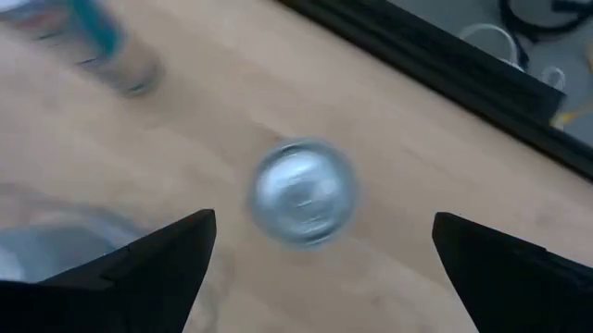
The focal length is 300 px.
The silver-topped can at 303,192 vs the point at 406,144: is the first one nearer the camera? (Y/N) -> Y.
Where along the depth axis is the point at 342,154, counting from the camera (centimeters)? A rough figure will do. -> 29 centimeters.
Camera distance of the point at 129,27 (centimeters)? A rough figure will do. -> 29 centimeters.
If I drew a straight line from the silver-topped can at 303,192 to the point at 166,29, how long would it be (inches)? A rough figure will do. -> 9 inches.
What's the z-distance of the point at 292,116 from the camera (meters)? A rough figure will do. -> 0.29 meters.
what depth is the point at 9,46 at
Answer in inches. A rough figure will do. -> 11 inches.
